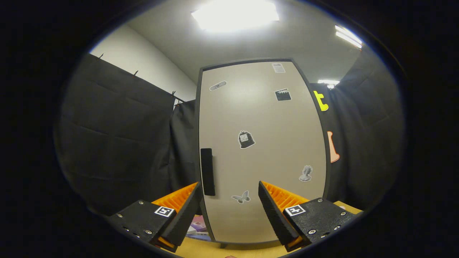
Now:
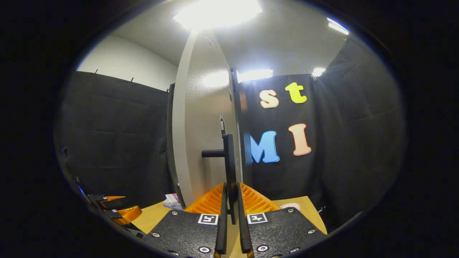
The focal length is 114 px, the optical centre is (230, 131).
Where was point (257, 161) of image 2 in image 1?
hidden
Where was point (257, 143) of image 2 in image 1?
hidden
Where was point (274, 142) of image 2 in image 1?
hidden
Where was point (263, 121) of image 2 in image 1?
hidden
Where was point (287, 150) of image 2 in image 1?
hidden
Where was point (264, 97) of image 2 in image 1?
hidden
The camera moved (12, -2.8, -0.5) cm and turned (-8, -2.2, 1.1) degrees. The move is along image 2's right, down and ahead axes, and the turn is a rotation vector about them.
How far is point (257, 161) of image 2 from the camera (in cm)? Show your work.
Same point in image 1: hidden, so can't triangulate
Depth: about 92.1 cm
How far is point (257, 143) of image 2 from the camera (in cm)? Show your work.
Same point in image 1: hidden, so can't triangulate
Depth: about 94.9 cm
